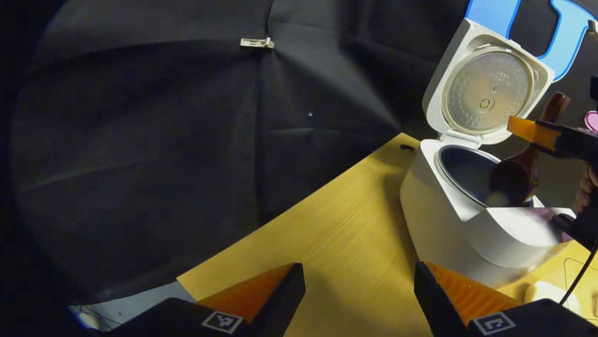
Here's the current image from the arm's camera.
Input: Between the yellow wooden table @ x=339, y=260 and the spot at pixel x=395, y=4, which is at greater depth?
Output: the spot at pixel x=395, y=4
Input: Compute the depth of the spot at pixel x=307, y=182 in camera coordinates. Report lengths in centimeters.
Output: 87.1 cm
Input: How far away does the spot at pixel x=302, y=13 sit from the point where this was shot? Report lengths in centimeters.
Output: 53.3 cm
Input: Compute the depth of the white rice cooker @ x=450, y=222 in camera coordinates. Report lengths in centimeters.
Output: 24.2 cm
